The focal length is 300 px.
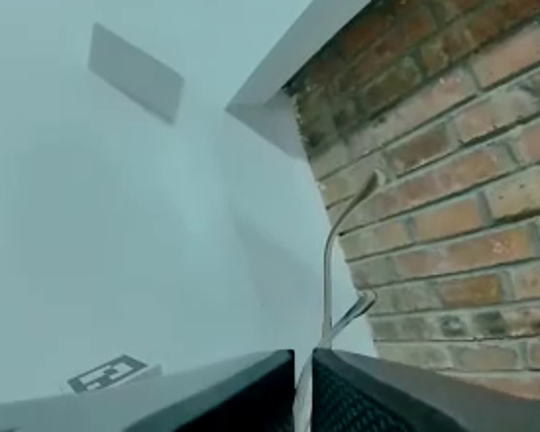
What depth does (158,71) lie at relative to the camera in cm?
55.4

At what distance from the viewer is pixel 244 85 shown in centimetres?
50.2

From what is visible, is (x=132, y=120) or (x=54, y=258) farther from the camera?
(x=132, y=120)

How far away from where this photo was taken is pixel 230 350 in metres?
0.48

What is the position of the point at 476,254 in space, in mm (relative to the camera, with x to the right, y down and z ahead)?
(295, 58, 363)

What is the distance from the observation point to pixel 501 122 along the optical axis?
0.30 metres

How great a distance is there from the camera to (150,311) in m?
0.46

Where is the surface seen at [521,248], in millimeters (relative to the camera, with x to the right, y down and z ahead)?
(330, 46, 309)

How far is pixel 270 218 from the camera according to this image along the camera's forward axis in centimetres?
56.0

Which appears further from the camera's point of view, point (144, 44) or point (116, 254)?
point (144, 44)

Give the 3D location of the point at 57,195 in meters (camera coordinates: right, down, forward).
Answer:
(-0.357, -0.032, 0.453)

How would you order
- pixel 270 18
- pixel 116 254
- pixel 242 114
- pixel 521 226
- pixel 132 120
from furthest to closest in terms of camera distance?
1. pixel 242 114
2. pixel 132 120
3. pixel 116 254
4. pixel 270 18
5. pixel 521 226

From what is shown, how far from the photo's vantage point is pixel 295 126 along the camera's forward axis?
62.4cm

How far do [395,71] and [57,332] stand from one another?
26.30 inches

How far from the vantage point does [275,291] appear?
53.1cm

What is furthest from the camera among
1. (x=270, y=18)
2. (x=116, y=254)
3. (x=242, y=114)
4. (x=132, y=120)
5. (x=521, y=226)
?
(x=242, y=114)

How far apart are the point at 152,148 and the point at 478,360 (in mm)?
668

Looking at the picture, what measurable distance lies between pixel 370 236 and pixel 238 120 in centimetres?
34.4

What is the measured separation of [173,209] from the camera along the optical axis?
0.51 metres

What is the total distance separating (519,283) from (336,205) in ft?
1.15

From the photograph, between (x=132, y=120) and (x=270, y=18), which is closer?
(x=270, y=18)

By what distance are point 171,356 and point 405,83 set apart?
1.881ft

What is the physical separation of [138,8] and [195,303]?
633mm
